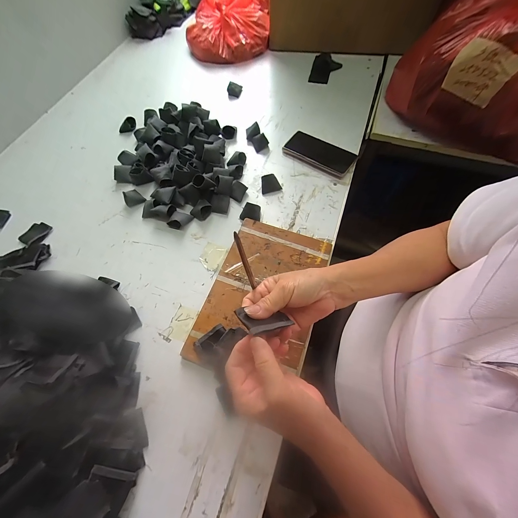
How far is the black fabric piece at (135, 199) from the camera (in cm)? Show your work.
Edges: (125, 203), (145, 198)
Physical span ≈ 4.5 cm
Span in the image = sqrt((145 - 125)^2 + (203 - 198)^2) = 21 px
Focal length ≈ 230 px
Distance from the camera = focal length * physical span / span in the image = 230 * 4.5 / 21 = 49.3 cm
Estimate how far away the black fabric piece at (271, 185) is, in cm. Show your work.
Edges: (261, 192), (282, 187)
Physical span ≈ 4.5 cm
Span in the image = sqrt((282 - 261)^2 + (192 - 187)^2) = 22 px
Distance from the camera = focal length * physical span / span in the image = 230 * 4.5 / 22 = 47.0 cm
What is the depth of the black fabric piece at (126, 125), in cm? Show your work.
Edges: (128, 116), (128, 132)
Physical span ≈ 4.3 cm
Span in the image = 132 - 116 = 16 px
Distance from the camera = focal length * physical span / span in the image = 230 * 4.3 / 16 = 61.8 cm
